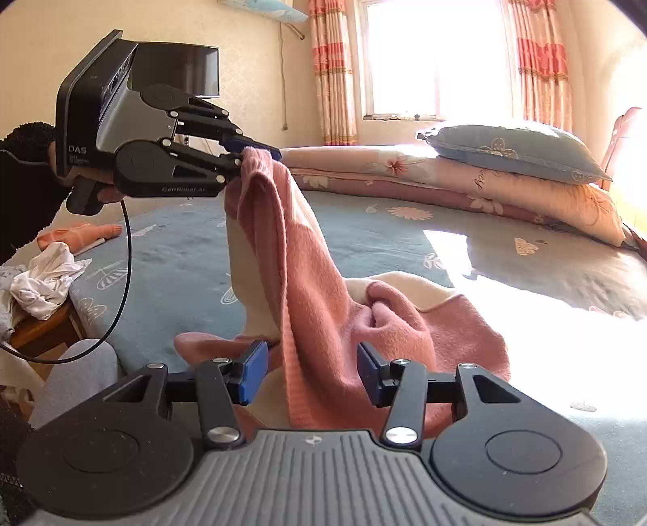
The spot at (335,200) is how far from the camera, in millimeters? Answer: 1121 millimeters.
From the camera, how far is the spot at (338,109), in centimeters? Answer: 252.6 centimeters.
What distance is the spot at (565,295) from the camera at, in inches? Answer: 16.8 inches.
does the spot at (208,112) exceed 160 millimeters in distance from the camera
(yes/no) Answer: Yes.
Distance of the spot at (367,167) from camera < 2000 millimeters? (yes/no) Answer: Yes.
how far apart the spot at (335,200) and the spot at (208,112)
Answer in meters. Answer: 0.937 meters.
